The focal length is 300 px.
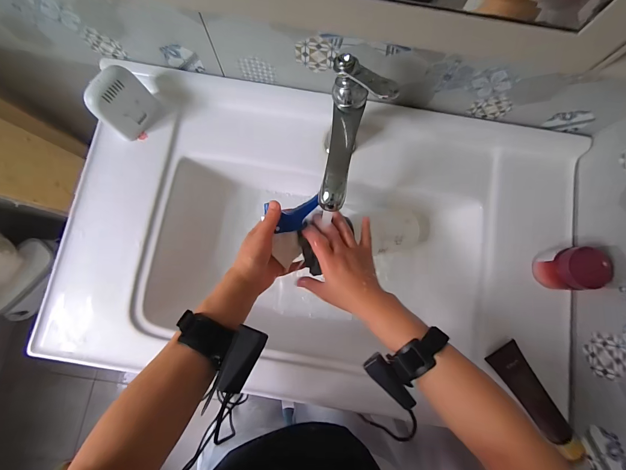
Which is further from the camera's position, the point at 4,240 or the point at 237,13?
the point at 4,240

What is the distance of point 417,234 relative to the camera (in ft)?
1.84

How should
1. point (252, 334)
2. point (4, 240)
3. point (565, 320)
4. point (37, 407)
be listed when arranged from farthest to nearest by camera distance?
point (37, 407) > point (4, 240) > point (565, 320) > point (252, 334)

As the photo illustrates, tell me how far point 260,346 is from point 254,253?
113 mm

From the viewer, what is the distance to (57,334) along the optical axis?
44.2 centimetres

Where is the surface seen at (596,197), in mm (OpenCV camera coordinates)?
(427, -56, 451)

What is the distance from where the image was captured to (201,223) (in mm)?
533

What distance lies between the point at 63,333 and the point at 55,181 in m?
0.49

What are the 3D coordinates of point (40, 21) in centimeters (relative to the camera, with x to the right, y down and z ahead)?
(-38.5, -30.2, 42.2)

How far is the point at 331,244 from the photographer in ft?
1.38

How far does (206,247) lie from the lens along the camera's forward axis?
53.9cm

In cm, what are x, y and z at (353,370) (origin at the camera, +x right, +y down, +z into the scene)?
(6.2, 20.7, 45.6)

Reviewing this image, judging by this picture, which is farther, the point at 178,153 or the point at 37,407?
the point at 37,407

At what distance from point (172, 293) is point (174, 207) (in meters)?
0.14

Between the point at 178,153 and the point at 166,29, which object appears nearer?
the point at 166,29

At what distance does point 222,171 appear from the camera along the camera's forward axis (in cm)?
54.7

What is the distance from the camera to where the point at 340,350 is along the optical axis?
56.4 centimetres

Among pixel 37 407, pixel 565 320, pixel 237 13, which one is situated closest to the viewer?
pixel 237 13

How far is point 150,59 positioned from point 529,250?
27.24 inches

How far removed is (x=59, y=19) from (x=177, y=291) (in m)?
0.42

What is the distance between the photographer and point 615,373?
1.257 feet

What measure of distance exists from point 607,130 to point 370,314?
0.45m

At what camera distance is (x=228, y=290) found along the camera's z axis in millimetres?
367
